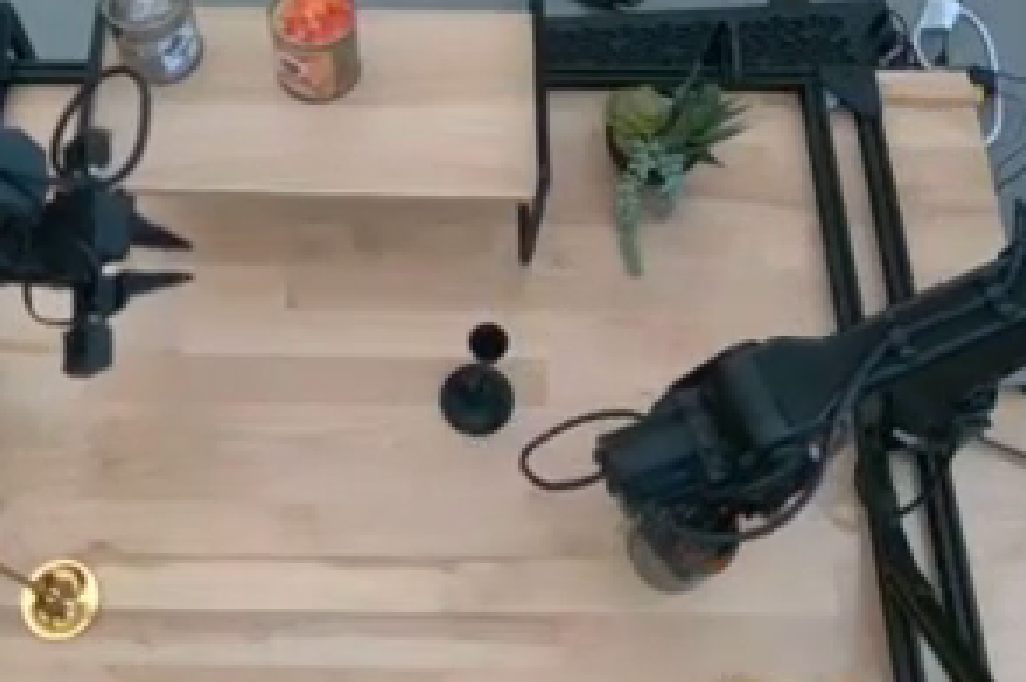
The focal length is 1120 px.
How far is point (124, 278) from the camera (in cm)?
81.9
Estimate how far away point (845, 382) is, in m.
0.691
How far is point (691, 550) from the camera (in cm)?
83.8
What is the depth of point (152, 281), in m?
0.850
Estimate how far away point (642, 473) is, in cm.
77.0
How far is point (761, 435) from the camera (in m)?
0.700
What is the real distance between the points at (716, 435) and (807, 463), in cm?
17.6
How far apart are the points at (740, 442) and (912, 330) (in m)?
0.124
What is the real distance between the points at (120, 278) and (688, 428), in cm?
41.9
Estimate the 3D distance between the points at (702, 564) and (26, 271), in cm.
54.2
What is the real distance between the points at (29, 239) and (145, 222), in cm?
9.8
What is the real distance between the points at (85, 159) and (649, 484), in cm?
46.8
